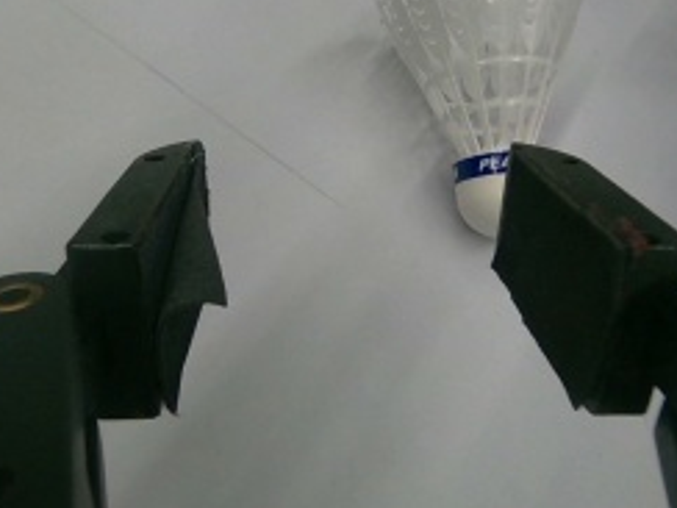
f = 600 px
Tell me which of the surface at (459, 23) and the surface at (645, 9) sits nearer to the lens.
the surface at (459, 23)

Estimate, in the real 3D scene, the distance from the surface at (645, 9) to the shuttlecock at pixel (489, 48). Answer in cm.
11.5 cm

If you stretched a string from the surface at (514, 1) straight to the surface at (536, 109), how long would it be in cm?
3.0 cm

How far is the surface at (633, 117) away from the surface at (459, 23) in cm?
9.0 cm

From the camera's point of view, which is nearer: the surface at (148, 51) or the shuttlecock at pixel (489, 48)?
the shuttlecock at pixel (489, 48)

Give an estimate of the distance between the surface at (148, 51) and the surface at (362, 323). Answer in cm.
11.0 cm

